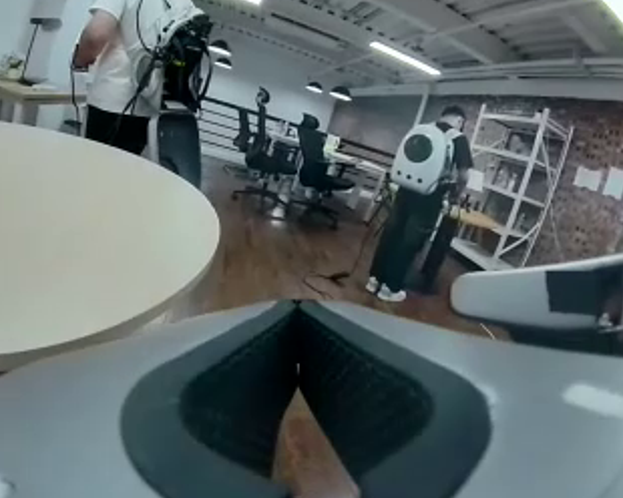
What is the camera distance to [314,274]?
218.0cm

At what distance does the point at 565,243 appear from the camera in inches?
103.67

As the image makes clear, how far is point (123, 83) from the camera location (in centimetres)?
87.9

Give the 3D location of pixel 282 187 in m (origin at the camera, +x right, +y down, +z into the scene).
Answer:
(-0.363, -0.748, 3.684)

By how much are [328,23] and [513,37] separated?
248.2cm

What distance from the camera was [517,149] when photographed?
293.1cm

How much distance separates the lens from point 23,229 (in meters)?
0.36

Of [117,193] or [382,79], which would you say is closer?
[117,193]

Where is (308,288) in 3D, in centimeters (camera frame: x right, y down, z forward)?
(-1.9, 25.2, 199.2)

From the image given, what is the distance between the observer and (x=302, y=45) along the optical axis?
12.301 feet

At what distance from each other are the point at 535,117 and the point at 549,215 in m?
1.05

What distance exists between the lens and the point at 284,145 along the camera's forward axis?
3633mm

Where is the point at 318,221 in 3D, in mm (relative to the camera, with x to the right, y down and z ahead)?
(74, -283, 3230)

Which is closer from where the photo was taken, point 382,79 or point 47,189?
point 47,189

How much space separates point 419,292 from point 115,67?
95.83 inches

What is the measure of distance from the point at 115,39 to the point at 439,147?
1.69m

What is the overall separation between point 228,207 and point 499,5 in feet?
11.04

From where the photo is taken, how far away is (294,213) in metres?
3.21

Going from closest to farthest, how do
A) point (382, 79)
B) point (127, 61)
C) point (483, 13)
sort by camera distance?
point (127, 61) < point (483, 13) < point (382, 79)

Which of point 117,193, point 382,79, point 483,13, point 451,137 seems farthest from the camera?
point 382,79

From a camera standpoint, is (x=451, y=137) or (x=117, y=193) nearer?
(x=117, y=193)

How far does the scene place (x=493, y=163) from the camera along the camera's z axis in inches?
123.15

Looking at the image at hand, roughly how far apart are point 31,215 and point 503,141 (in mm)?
4000
